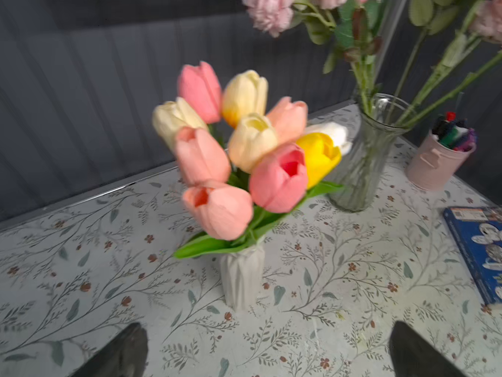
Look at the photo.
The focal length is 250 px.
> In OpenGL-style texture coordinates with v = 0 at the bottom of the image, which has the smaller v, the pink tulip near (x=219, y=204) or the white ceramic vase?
the white ceramic vase
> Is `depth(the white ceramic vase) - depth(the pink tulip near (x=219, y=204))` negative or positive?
positive
